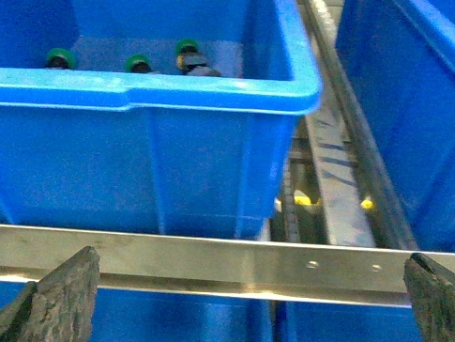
fingertip plane to the blue bin seen at (426,41) - 257 millimetres
the blue bin seen at (426,41) side-to-side offset - right 174 millimetres
EE-frame vertical error the blue bin seen at (426,41) - up 12 millimetres
